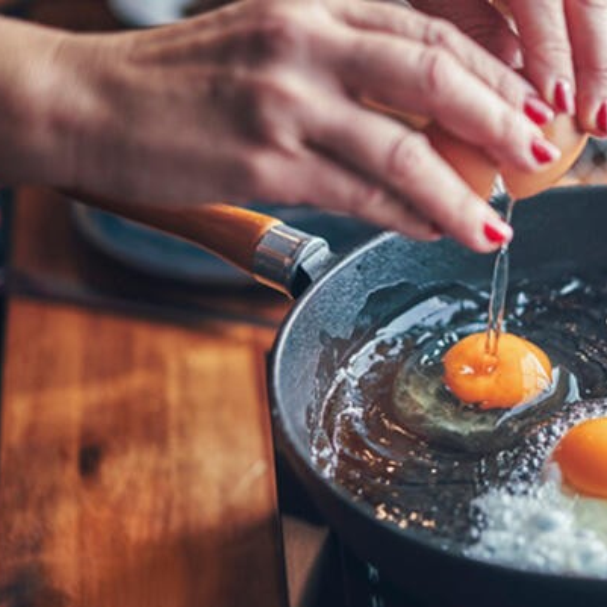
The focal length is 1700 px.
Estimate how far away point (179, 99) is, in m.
0.542
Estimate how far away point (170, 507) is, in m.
0.739
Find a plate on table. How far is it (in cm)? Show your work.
Location: (197, 258)
Opposite edges: (94, 245), (379, 230)
Apparent span = √((379 − 94)² + (245 − 230)²) = 285 px
Actual span ≈ 14.3 cm
Distance from the camera = focal length × actual span ÷ apparent span = 1700 × 14.3 ÷ 285 = 85.3 cm
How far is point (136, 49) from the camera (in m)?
0.551
